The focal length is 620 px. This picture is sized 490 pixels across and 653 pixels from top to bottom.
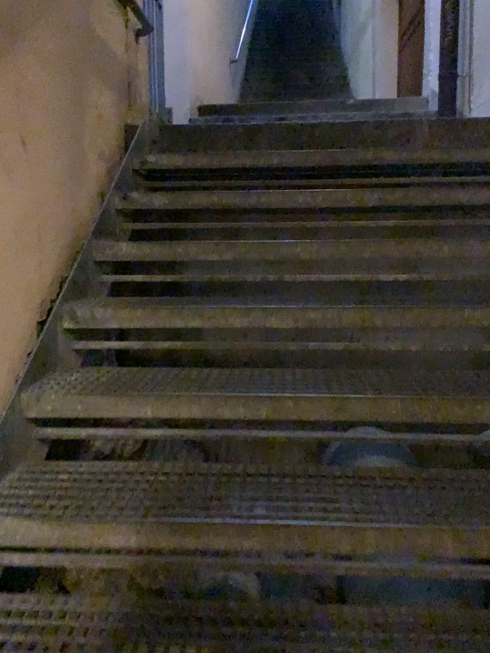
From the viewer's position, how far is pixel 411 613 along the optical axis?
111cm

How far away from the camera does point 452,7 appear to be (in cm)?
380

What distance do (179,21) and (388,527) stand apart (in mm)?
4370

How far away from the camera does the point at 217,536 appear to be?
115 cm

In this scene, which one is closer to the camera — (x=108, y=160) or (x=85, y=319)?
(x=85, y=319)

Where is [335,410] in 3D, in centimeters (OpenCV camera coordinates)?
(21, 19, 144)

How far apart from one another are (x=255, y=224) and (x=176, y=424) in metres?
0.92

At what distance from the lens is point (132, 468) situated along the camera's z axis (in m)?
1.43

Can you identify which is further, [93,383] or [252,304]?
[252,304]

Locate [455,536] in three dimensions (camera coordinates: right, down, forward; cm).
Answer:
(39, 39, 114)

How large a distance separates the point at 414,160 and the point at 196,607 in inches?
75.3

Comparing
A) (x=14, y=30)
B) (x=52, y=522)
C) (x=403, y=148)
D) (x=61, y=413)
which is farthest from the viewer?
(x=403, y=148)

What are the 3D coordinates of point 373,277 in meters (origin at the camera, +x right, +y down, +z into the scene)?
(0.39, -0.15, 1.90)

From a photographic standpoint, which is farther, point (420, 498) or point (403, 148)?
point (403, 148)

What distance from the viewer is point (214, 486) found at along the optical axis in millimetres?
1373

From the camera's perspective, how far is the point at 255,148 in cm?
283

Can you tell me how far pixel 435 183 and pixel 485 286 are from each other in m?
0.58

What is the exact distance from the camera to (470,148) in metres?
2.53

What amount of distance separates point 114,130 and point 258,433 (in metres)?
1.69

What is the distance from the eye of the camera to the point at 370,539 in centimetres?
113

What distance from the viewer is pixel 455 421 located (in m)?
1.42

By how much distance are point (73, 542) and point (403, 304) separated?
1141 mm

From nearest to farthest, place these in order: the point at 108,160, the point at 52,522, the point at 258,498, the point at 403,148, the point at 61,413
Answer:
the point at 52,522 < the point at 258,498 < the point at 61,413 < the point at 108,160 < the point at 403,148
